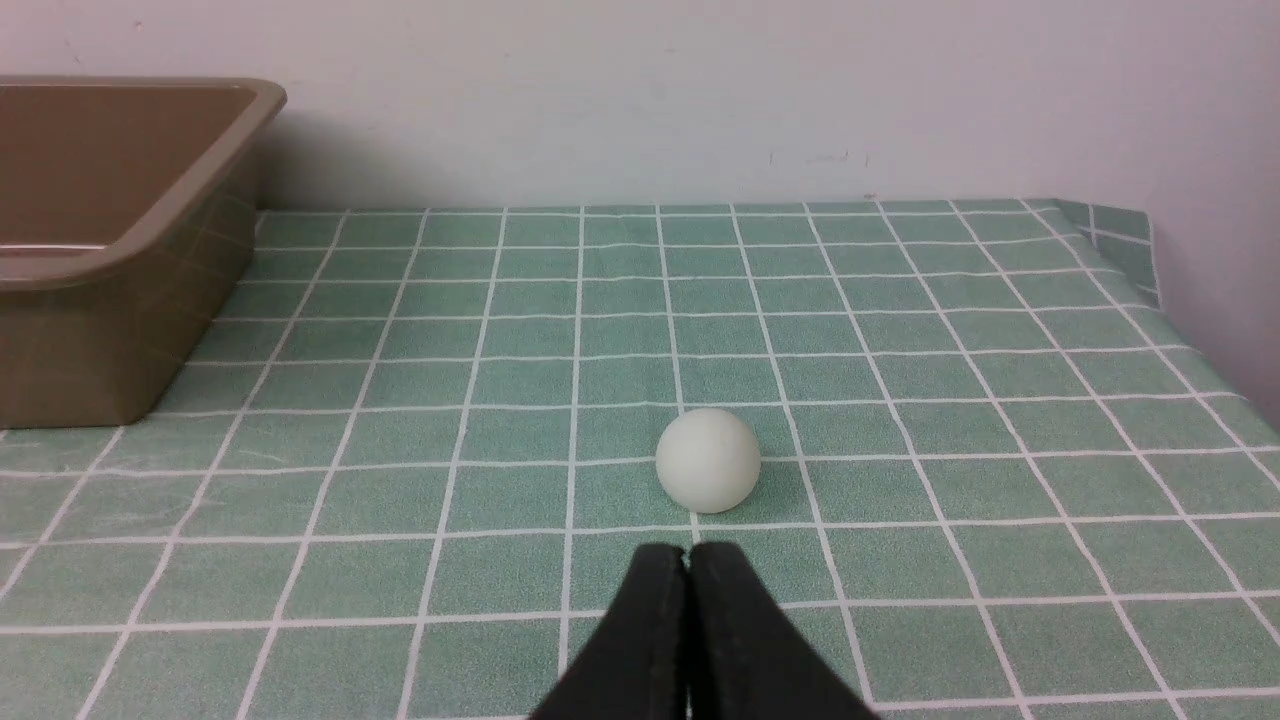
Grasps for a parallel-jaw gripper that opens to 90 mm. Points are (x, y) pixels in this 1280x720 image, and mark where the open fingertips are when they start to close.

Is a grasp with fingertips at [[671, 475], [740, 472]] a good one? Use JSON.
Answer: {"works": false, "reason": "too_narrow"}

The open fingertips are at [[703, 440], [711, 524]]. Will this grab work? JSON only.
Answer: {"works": true}

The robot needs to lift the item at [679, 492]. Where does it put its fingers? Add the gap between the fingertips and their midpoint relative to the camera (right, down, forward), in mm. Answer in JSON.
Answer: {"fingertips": [[630, 487], [778, 463]], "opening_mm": 62, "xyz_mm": [19, 40, 362]}

